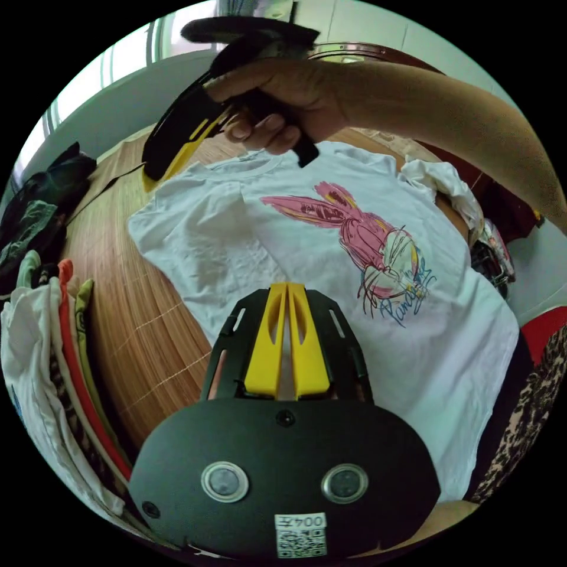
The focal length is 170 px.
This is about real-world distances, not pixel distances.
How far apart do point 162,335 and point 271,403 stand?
195mm

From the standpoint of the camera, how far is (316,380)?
63 millimetres

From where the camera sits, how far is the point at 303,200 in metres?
0.283

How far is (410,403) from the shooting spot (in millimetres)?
156

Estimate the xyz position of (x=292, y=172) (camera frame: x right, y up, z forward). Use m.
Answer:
(0.014, 0.262, 0.320)

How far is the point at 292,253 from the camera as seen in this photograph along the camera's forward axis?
0.765 feet

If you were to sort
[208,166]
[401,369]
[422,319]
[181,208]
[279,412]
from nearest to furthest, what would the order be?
[279,412] < [401,369] < [422,319] < [181,208] < [208,166]

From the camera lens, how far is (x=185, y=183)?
27.4 cm

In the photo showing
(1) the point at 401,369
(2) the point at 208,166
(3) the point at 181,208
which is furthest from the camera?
(2) the point at 208,166

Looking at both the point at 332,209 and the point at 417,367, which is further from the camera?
the point at 332,209

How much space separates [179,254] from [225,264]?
0.073 meters

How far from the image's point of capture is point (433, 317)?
19.9cm

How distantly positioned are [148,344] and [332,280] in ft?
0.855

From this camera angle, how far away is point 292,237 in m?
0.245

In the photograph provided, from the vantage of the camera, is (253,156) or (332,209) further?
(253,156)

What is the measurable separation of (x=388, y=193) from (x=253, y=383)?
18.35 inches

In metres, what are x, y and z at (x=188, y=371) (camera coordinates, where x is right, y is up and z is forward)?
(-0.113, -0.096, 0.160)

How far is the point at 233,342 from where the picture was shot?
0.251 ft

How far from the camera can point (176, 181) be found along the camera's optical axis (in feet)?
0.876

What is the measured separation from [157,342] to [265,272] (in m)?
0.169

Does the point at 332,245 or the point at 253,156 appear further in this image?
the point at 253,156

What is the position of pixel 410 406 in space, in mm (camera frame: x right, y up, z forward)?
(174, -164, 155)

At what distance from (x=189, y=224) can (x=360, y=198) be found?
1.097 ft
